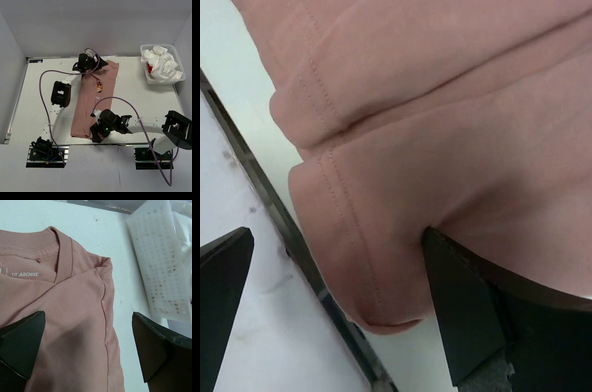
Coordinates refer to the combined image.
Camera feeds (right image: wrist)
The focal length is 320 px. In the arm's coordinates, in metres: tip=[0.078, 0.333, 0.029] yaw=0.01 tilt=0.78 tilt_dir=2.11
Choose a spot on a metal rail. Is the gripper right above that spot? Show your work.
Metal rail: at (280, 211)
Where the gripper would land: (339, 235)
Gap right in the picture ≈ -0.050 m
Gap up in the picture ≈ 0.000 m
Picture right, in the arm's axes = (cos(yaw), sin(yaw)) = (cos(0.01), sin(0.01)) = (1.000, 0.010)
Picture up, in the arm's axes = (-sin(yaw), cos(yaw)) = (-0.010, 1.000)
Move = gap right × picture right + gap up × picture up = -0.050 × (1.000, 0.010) + 0.000 × (-0.010, 1.000) = (-0.050, -0.001) m
Goal = tip + move = (0.078, 0.333) + (-0.050, -0.001) = (0.028, 0.332) m
Length of the move = √((-0.050)² + (-0.001)²) = 0.050 m
Lined up (within 0.02 m)? 0.050 ≥ 0.02, so no
